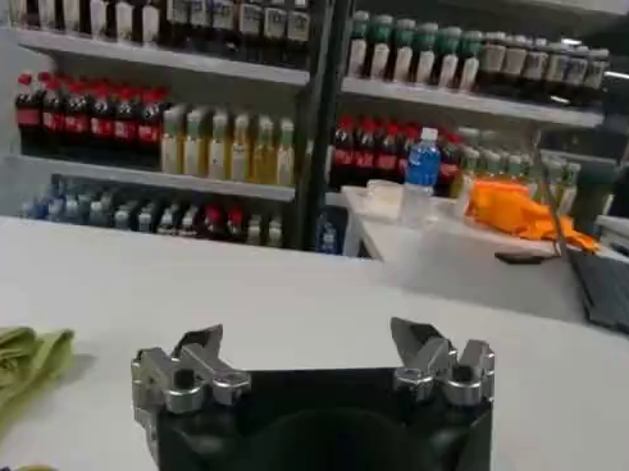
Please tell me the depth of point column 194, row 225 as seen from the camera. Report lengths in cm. 138.4 centimetres
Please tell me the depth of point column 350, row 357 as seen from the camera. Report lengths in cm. 41.8 centimetres
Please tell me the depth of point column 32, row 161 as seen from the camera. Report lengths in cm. 126.0 centimetres
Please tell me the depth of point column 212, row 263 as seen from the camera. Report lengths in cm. 58.1 centimetres
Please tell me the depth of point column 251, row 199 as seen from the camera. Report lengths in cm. 154.0 centimetres
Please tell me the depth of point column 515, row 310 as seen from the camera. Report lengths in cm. 58.6 centimetres
